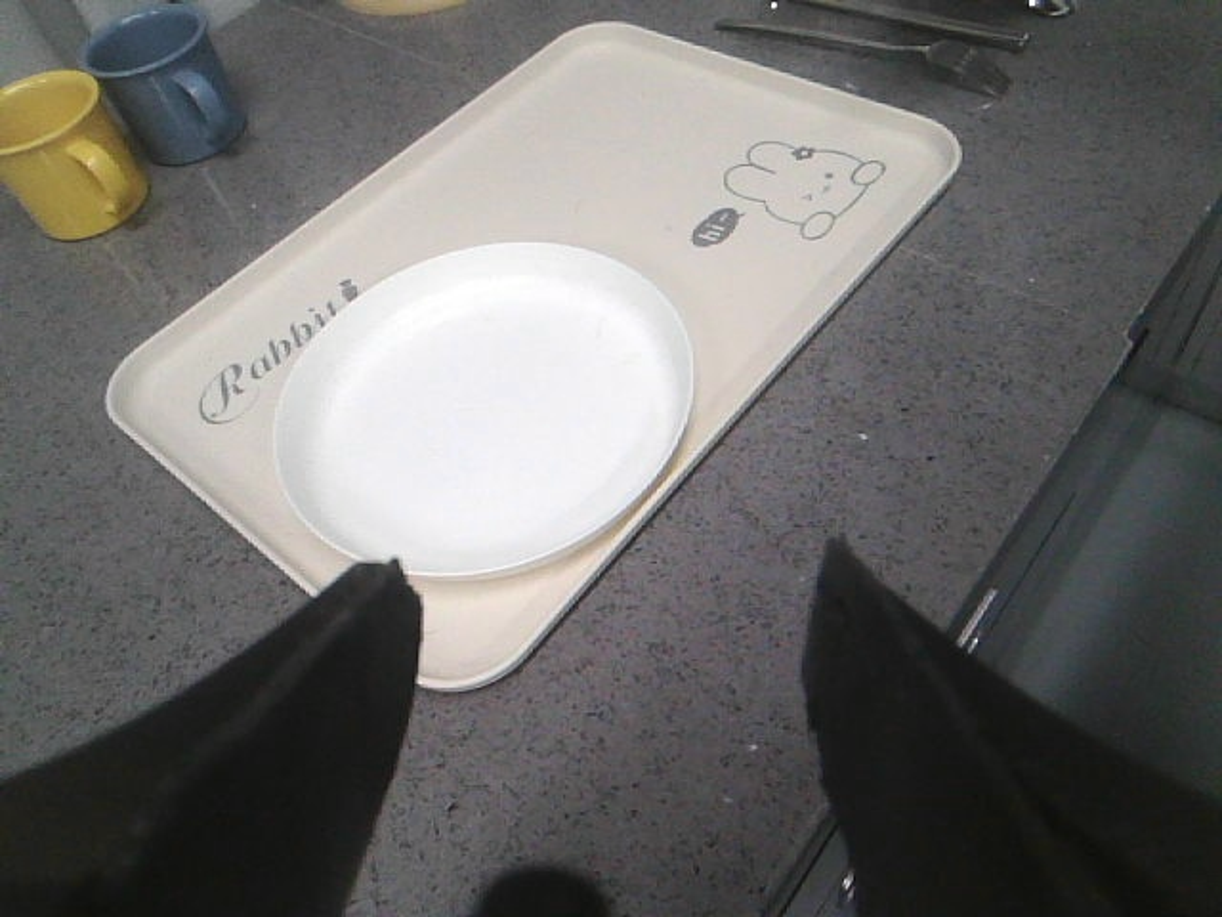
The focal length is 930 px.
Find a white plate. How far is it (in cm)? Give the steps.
Position in the image: (493, 402)
Opposite edges: (281, 478), (687, 343)
Apparent size = sqrt((687 - 281)^2 + (478 - 343)^2) = 428 px
Real size: about 18.1 cm
Distance from the camera = focal length * real size / apparent size = 930 * 18.1 / 428 = 39.3 cm
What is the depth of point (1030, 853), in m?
0.070
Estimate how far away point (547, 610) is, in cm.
35.4
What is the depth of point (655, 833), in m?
0.304
